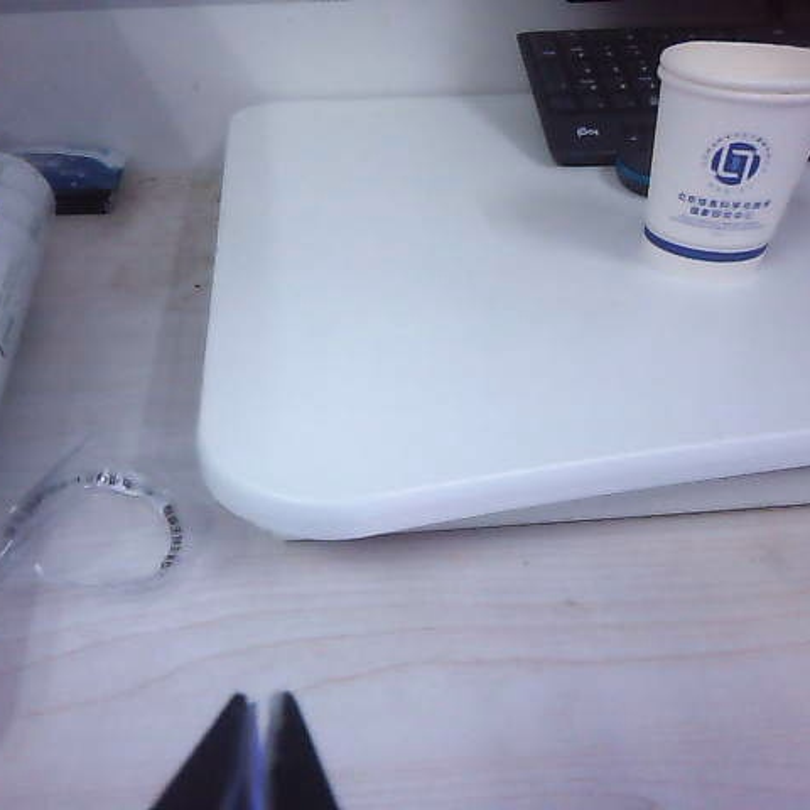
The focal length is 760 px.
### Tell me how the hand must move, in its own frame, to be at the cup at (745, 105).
0.164 m to the right, 0.037 m up, 0.258 m forward

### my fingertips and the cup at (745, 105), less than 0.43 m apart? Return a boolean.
true

